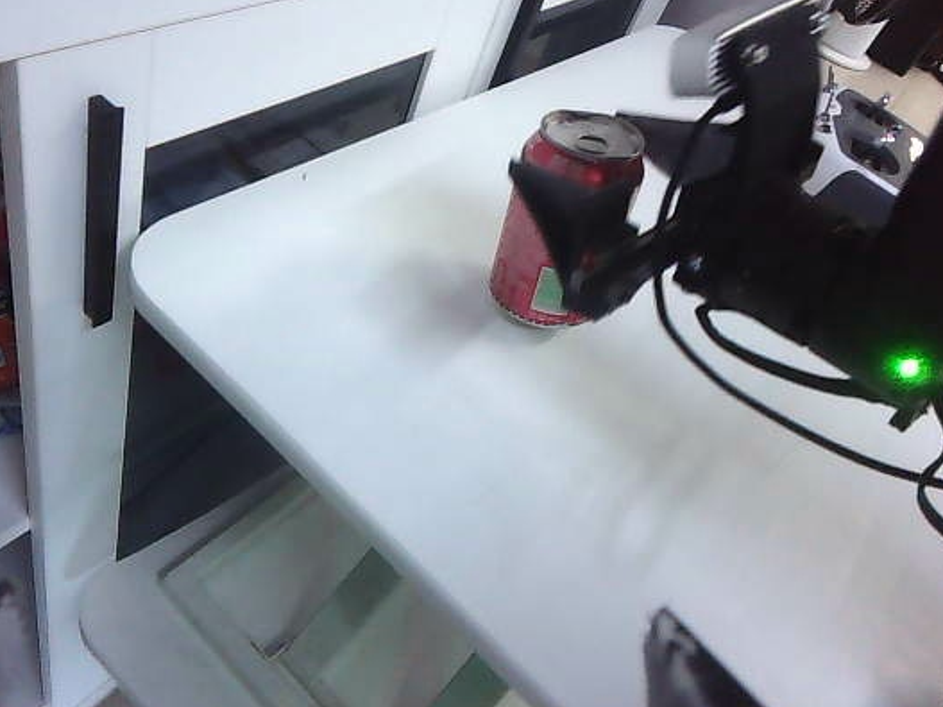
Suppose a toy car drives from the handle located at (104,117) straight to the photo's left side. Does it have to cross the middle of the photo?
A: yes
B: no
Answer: B
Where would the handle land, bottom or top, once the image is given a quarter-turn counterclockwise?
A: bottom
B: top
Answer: A
